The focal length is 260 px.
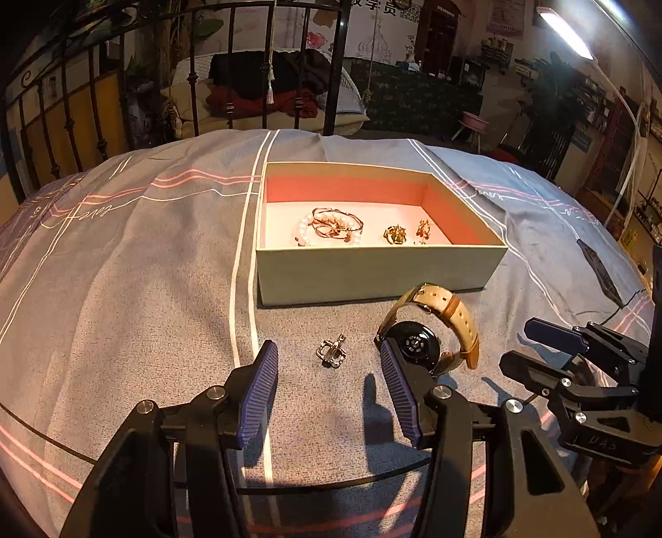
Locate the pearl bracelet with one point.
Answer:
(308, 232)

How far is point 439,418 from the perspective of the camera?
6.7cm

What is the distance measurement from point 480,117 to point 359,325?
11.689 feet

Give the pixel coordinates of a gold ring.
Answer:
[395, 235]

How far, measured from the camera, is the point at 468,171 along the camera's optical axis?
0.418m

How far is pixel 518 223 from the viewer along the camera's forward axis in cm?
29.9

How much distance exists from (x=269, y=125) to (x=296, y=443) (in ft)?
4.387

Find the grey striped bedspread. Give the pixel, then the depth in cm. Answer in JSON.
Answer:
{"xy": [124, 311], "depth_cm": 14.4}

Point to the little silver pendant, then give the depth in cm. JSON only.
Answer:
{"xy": [331, 353], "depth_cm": 15.0}

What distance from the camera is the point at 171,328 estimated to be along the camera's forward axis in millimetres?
143

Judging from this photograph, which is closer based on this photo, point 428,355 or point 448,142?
point 428,355

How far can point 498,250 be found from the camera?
17.6 centimetres

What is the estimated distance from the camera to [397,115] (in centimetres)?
211.5

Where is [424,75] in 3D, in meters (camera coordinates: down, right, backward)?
(-2.105, 0.972, -1.860)

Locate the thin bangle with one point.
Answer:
(337, 219)

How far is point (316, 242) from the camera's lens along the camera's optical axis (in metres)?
0.230

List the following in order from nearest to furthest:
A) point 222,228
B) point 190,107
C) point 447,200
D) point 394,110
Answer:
point 222,228, point 447,200, point 190,107, point 394,110

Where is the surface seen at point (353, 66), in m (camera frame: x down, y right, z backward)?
(-1.871, 0.199, -1.653)

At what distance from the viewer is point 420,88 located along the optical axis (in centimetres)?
195.6

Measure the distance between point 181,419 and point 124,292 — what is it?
0.500 ft

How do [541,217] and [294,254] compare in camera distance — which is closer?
[294,254]

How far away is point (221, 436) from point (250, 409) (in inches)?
0.68

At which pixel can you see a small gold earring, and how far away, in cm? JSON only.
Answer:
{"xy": [424, 229], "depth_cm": 25.7}
